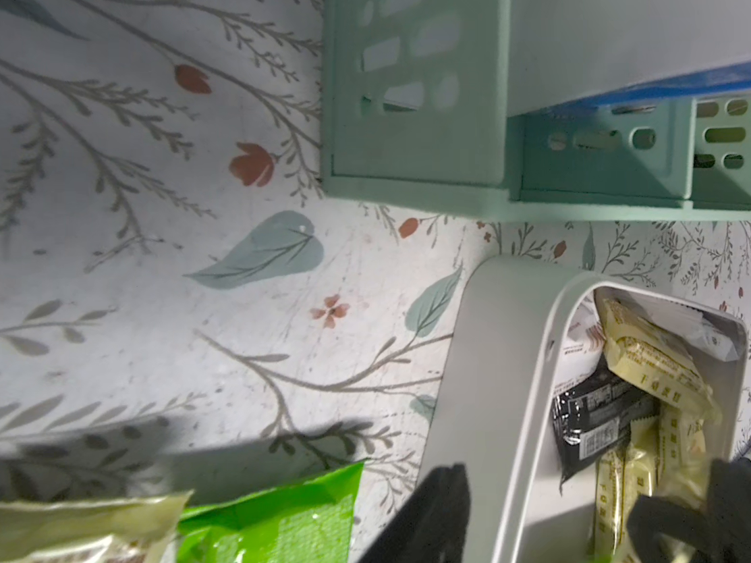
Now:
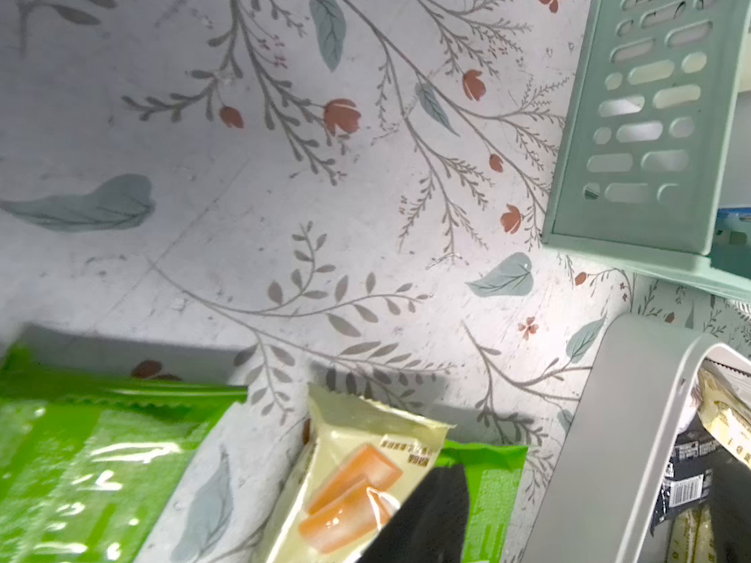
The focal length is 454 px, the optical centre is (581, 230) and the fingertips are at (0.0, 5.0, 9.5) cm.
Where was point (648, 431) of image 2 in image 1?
[517, 410]
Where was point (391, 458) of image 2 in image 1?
out of view
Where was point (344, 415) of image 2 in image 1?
out of view
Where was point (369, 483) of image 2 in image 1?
out of view
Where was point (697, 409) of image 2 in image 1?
[601, 350]
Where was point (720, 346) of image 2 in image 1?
[604, 284]
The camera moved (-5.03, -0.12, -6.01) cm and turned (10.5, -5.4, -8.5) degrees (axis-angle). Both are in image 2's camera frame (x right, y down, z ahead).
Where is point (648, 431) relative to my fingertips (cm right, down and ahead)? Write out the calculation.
Match in image 1: (517, 410)
Lens distortion: small
With the camera's turn undone = (517, 410) rotated by (-10.5, 5.4, 8.5) degrees = (522, 502)
Shift in x = 522 − 648 = -126 px
Pixels from centre = 522 − 581 = -59 px
Depth = (focal length × move right − pixels from centre × move ahead) ÷ shift = (454 × (-5.03) − (-59) × (-6.01)) ÷ (-126) = (-2283.62 − 354.59) ÷ (-126) = -2638.21 ÷ (-126) = 20.9 cm
Right of the camera ≈ 3.1 cm
Down from the camera ≈ 8.7 cm
From the fingertips = (right, down, depth) − fingertips = (3.1, 8.7, 20.9) − (0.0, 5.0, 9.5) = (3.1, 3.7, 11.4) cm
Between the fingers? no
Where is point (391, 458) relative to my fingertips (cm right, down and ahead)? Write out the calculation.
Match in image 1: out of view, so can't triangulate
Depth by eye ≈ 15.8 cm
Right of the camera ≈ -6.6 cm
Down from the camera ≈ 7.5 cm
From the fingertips = (right, down, depth) − fingertips = (-6.6, 7.5, 15.8) − (0.0, 5.0, 9.5) = (-6.6, 2.5, 6.3) cm
Between the fingers? no
